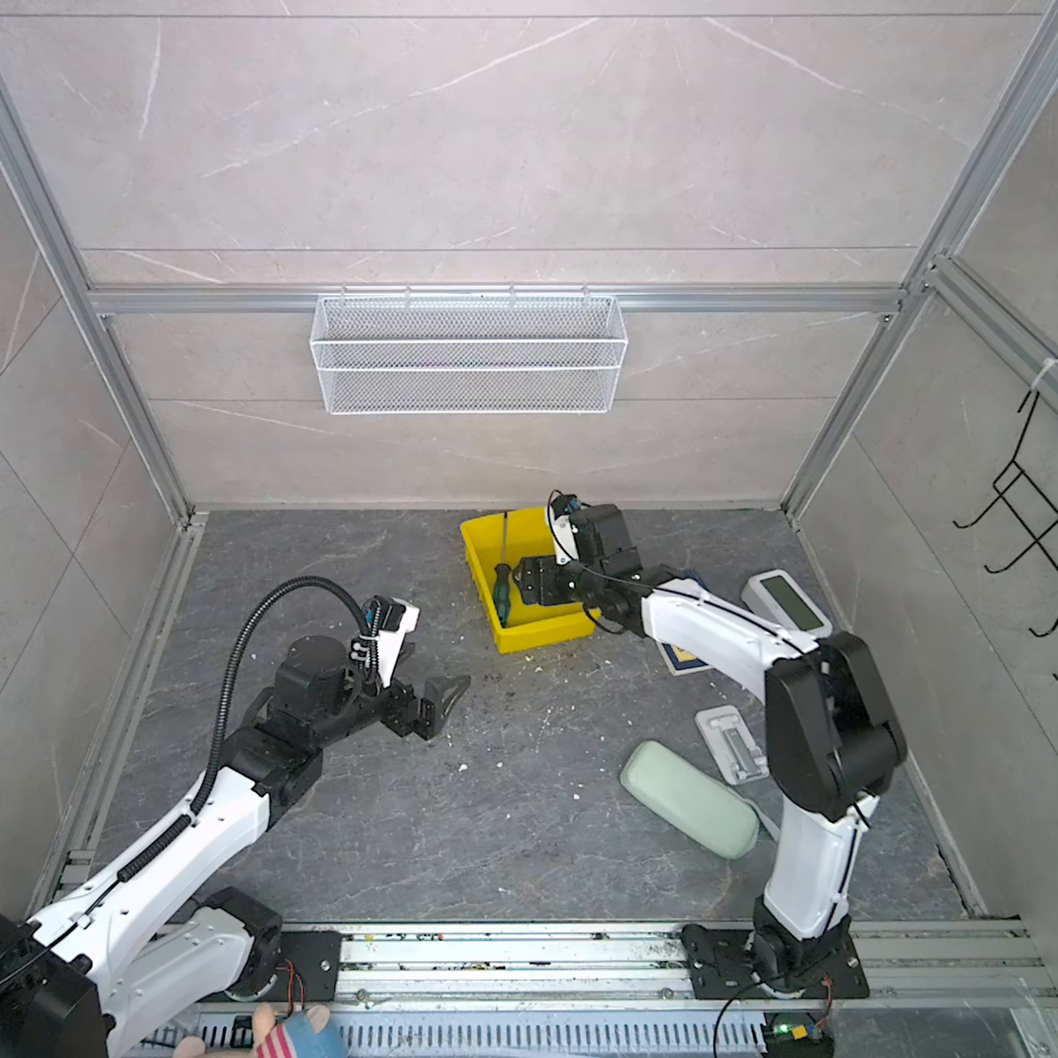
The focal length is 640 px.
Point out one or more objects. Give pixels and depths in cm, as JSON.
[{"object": "pale green case", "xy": [727, 823], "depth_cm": 83.1}]
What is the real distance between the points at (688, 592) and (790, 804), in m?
0.22
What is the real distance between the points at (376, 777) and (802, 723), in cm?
57.7
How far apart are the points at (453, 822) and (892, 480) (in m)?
0.86
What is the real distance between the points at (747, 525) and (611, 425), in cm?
33.7
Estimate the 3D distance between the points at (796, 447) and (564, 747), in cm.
71.7
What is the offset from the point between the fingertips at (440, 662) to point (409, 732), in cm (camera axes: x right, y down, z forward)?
-3.1, 6.4, -7.9
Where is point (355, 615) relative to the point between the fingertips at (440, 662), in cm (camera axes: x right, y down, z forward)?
-8.1, -6.8, -13.5
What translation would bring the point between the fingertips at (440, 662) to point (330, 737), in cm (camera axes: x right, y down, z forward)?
-10.8, 5.6, -13.0
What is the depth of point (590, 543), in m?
0.77
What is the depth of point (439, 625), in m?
1.07
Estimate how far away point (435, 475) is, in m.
1.22
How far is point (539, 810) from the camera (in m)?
0.87
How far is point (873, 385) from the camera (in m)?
1.04
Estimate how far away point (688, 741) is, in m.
0.93
